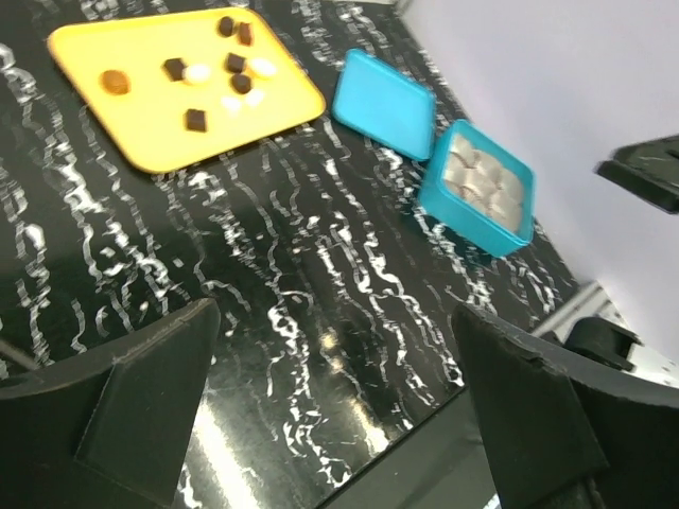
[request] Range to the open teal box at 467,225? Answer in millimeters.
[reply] Depth: 656 millimeters.
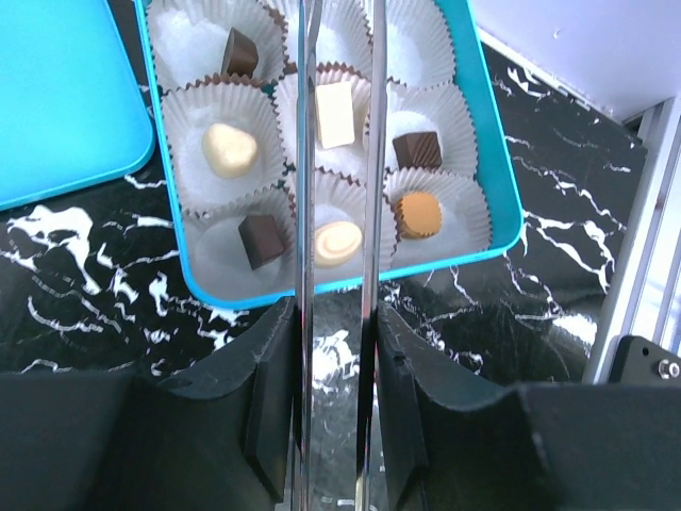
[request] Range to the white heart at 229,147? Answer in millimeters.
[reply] Depth: 236 millimeters.
